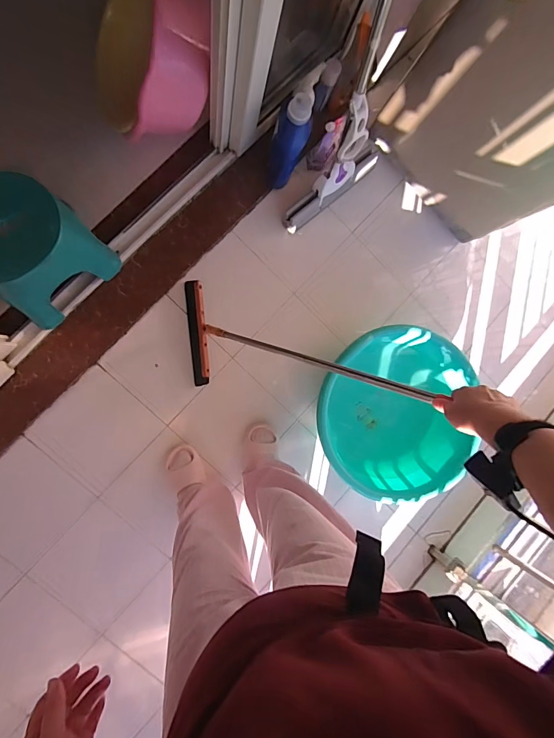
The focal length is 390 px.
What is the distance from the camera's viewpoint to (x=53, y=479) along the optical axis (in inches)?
47.17

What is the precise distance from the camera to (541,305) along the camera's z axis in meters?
1.474

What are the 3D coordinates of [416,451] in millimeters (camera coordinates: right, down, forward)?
(479, 283, 1351)

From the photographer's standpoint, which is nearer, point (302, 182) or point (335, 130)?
point (335, 130)

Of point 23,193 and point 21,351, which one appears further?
point 21,351

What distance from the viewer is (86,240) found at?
101.2 cm

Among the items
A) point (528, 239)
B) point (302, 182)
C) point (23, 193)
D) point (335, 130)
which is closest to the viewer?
point (23, 193)

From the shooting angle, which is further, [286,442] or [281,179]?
[286,442]

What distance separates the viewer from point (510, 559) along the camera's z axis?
124.6 centimetres

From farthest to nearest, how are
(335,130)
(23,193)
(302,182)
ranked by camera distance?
(302,182)
(335,130)
(23,193)

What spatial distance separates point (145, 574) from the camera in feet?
4.109

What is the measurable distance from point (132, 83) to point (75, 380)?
847 millimetres

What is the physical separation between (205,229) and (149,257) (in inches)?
7.71

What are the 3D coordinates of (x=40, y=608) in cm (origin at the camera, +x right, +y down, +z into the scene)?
(-72.8, 73.7, 119.5)

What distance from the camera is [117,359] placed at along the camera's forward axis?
121.5 cm

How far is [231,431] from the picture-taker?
50.93 inches

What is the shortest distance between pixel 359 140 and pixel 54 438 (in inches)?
48.65

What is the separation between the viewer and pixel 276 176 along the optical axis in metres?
1.170

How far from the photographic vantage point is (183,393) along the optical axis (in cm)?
125.8

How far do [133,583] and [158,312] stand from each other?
0.872m

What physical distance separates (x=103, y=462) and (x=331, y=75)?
1357 millimetres

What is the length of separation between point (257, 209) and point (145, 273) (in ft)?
1.369

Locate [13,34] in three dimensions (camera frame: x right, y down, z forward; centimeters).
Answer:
(-96.8, -123.2, 139.4)
